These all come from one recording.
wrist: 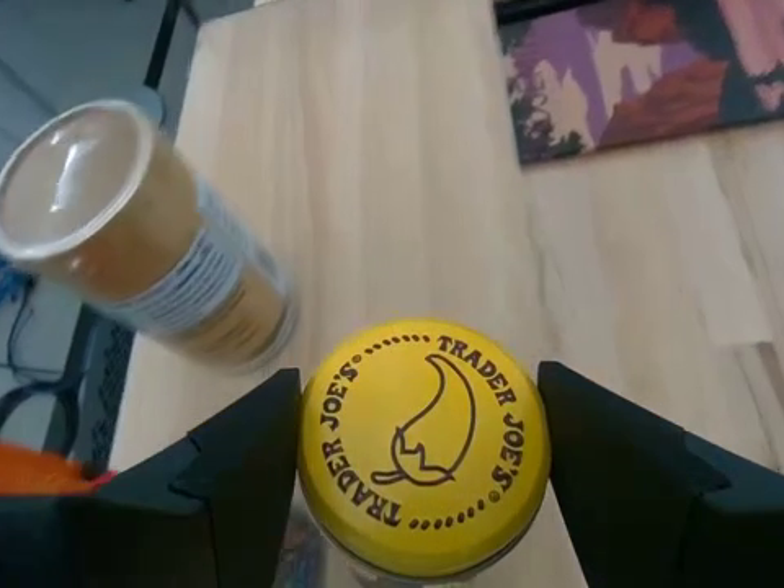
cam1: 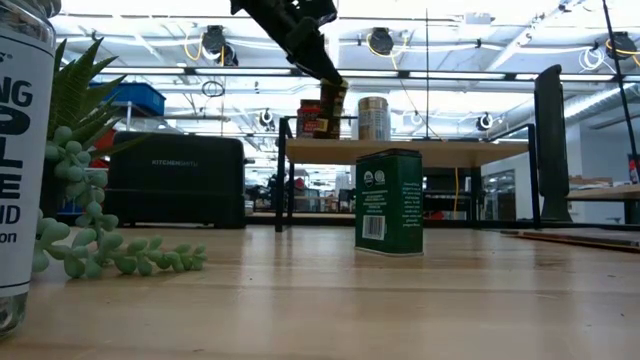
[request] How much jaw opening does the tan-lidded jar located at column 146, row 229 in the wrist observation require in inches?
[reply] 2.1 inches
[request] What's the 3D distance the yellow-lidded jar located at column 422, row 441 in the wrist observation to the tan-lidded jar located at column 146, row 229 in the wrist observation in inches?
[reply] 4.2 inches
